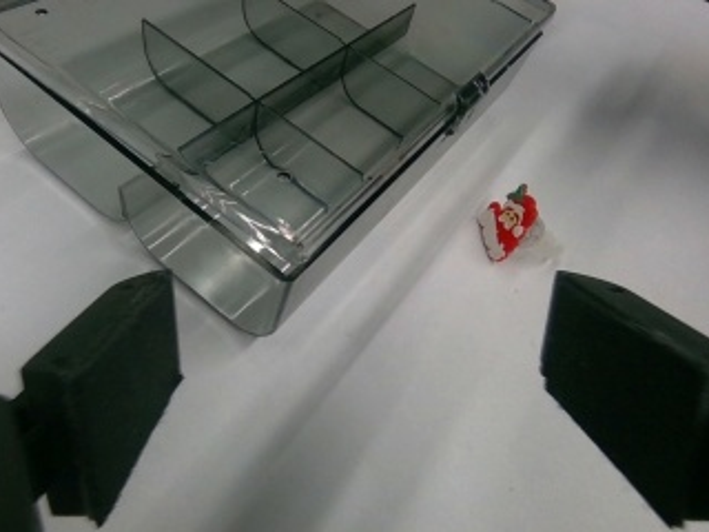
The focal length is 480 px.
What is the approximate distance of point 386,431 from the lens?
14.9cm

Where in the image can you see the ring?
[510,222]

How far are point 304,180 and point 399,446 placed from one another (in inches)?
4.16

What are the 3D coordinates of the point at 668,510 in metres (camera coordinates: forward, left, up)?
(0.072, -0.045, -0.035)

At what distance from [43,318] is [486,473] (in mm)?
142

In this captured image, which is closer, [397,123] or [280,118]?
[280,118]

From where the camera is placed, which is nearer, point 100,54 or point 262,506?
point 262,506

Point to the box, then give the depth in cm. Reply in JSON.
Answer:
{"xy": [260, 123], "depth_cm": 18.4}

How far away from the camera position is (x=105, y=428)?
66 millimetres

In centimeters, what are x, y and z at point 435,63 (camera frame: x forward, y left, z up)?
(25.4, -4.2, 10.6)

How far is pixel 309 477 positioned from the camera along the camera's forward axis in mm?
135

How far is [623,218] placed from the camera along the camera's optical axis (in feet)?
0.77

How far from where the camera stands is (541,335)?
18.5cm

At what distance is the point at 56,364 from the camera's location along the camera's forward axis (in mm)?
60

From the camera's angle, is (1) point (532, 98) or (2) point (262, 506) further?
(1) point (532, 98)

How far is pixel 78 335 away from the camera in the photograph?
0.07 m

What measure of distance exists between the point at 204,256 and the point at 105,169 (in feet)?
0.13

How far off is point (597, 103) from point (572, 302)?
244 mm

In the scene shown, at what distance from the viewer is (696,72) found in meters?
0.34
